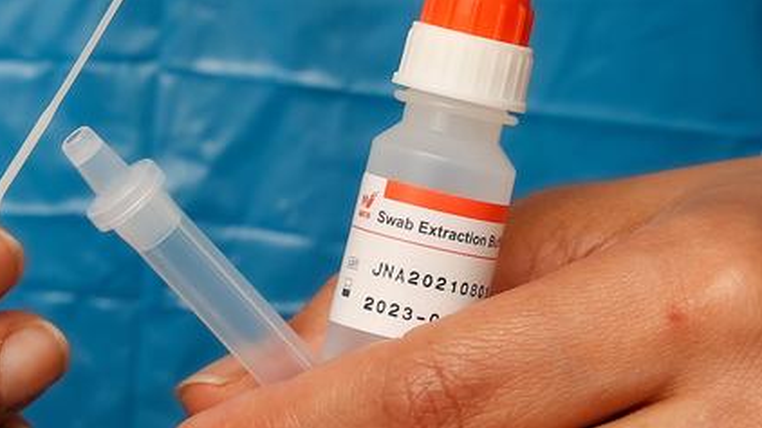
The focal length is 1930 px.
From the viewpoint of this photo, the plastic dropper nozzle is 11 inches away.
